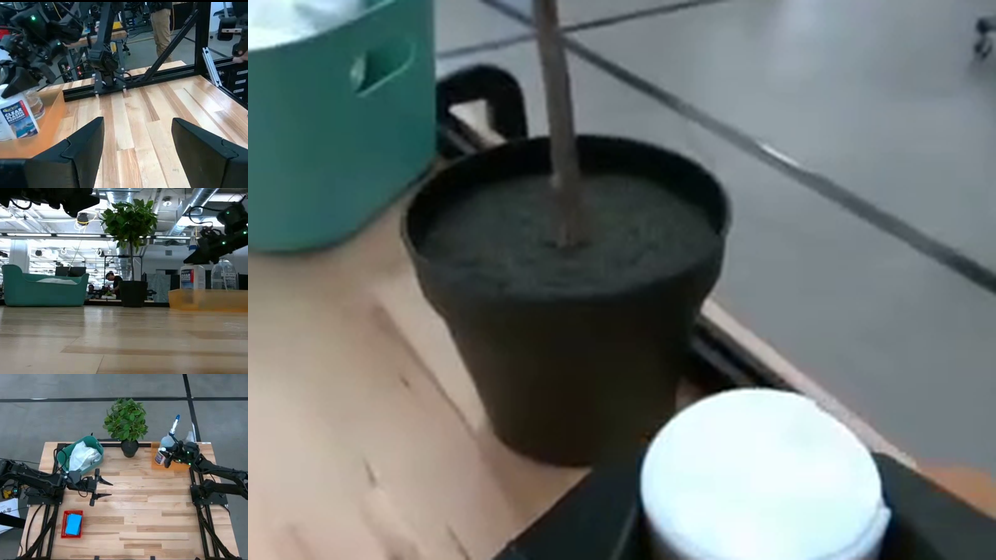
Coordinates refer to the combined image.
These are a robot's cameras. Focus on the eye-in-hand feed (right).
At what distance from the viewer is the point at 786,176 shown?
2391mm

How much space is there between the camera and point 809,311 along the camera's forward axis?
184.5cm

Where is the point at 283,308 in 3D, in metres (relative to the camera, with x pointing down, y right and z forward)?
(0.016, -0.172, 0.426)

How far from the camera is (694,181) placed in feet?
1.104

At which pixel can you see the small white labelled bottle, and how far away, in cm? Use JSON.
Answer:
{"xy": [757, 549], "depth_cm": 7.8}

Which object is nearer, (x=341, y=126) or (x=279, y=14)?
(x=341, y=126)

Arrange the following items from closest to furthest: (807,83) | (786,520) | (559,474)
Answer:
(786,520)
(559,474)
(807,83)

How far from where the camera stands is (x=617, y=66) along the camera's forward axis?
10.270ft

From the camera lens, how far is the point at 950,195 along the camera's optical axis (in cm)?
228.0

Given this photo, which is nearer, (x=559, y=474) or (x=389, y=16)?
(x=559, y=474)

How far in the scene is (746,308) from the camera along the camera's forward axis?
1.858m

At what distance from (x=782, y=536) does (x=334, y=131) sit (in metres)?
0.407

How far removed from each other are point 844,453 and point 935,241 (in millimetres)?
2145

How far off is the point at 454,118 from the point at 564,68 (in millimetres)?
315

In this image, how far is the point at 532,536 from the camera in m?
0.077

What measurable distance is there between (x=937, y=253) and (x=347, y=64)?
1.862m

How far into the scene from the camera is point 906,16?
11.796ft

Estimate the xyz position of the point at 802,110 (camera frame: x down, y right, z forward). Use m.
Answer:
(-0.566, 0.612, 2.764)
